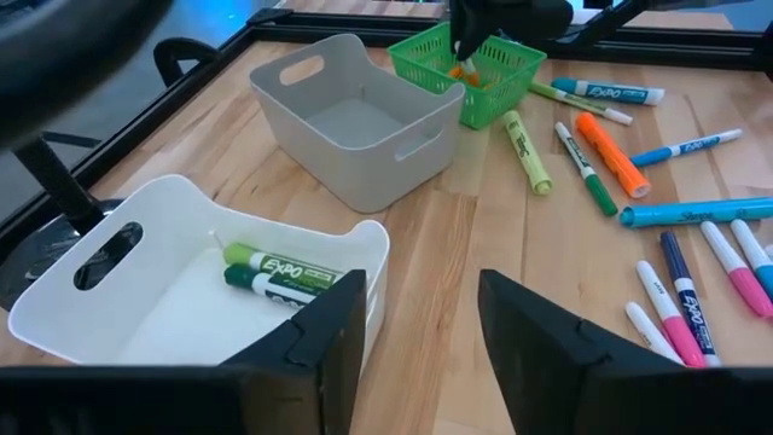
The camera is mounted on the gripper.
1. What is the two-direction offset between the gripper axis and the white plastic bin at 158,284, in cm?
left 19.4 / down 9.7
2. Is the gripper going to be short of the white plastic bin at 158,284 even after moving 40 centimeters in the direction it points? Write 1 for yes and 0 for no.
0
